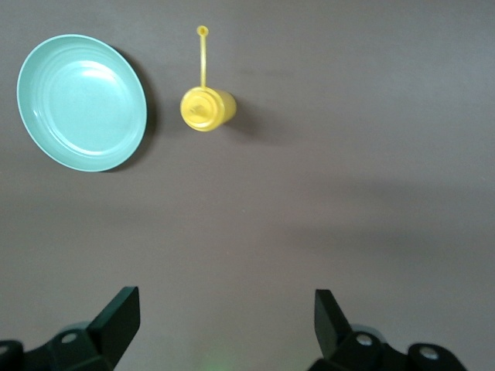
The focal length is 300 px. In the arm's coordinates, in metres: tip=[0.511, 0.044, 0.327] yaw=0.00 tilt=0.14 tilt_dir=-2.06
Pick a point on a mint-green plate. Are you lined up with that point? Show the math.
Mint-green plate: pixel (81, 100)
Going straight down, the gripper lands at: (254, 175)
Offset right in the image ≈ -0.268 m
Offset up in the image ≈ 0.120 m
Image right, in the arm's axes = (cos(yaw), sin(yaw)) = (cos(0.00), sin(0.00)) = (1.000, 0.000)
Image up, in the arm's axes = (-sin(yaw), cos(yaw)) = (0.000, 1.000)
Move = offset right * image right + offset up * image up = -0.268 * (1.000, 0.000) + 0.120 * (0.000, 1.000) = (-0.268, 0.120) m
Goal = tip + move = (0.511, 0.044) + (-0.268, 0.120) = (0.243, 0.164) m
Length of the move = sqrt((-0.268)^2 + 0.120^2) = 0.294 m
Lined up (within 0.02 m)? 0.294 >= 0.02, so no
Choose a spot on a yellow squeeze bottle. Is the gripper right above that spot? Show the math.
Yellow squeeze bottle: pixel (206, 107)
Going straight down, the gripper lands at: (254, 175)
Offset right in the image ≈ -0.043 m
Offset up in the image ≈ 0.103 m
Image right, in the arm's axes = (cos(yaw), sin(yaw)) = (cos(0.00), sin(0.00)) = (1.000, 0.000)
Image up, in the arm's axes = (-sin(yaw), cos(yaw)) = (0.000, 1.000)
Move = offset right * image right + offset up * image up = -0.043 * (1.000, 0.000) + 0.103 * (0.000, 1.000) = (-0.043, 0.103) m
Goal = tip + move = (0.511, 0.044) + (-0.043, 0.103) = (0.468, 0.147) m
Length of the move = sqrt((-0.043)^2 + 0.103^2) = 0.112 m
Lined up (within 0.02 m)? 0.112 >= 0.02, so no
